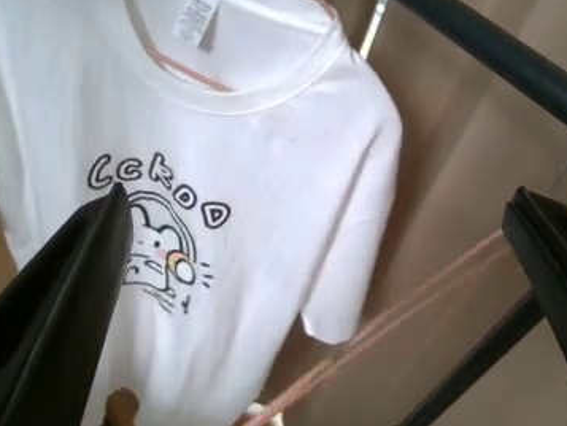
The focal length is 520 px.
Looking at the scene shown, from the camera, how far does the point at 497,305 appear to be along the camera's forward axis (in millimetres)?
697

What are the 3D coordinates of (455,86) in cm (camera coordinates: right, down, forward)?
(21.6, -15.7, 64.4)

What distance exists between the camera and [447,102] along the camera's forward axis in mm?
658

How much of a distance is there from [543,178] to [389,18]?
0.949 feet

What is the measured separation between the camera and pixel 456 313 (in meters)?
0.77

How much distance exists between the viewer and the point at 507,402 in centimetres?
71.7

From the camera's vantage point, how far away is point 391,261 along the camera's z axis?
821 millimetres

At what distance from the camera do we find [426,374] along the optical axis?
857 millimetres

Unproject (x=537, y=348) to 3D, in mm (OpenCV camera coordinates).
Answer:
(326, 174, 644)

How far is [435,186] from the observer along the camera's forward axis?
0.71m

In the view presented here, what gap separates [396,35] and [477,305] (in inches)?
15.54

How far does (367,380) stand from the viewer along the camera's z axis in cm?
100.3

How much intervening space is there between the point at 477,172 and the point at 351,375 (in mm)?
548

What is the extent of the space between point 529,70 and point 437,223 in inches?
17.72

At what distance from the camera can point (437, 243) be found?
2.436 feet

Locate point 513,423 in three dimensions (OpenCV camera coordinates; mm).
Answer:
(336, 306, 725)
